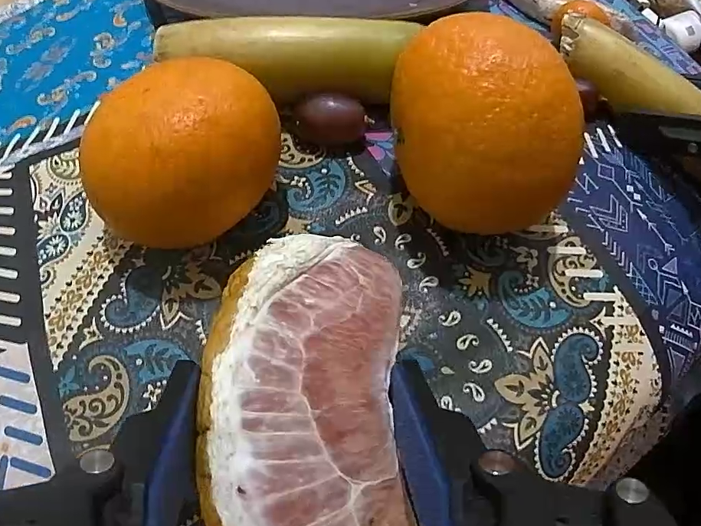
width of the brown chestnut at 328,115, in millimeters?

About 25 millimeters

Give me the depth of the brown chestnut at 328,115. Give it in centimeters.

About 15.9 centimeters

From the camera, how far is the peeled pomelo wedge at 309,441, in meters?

About 0.097 meters

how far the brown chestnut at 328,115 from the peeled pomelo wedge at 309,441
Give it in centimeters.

About 10.9 centimeters

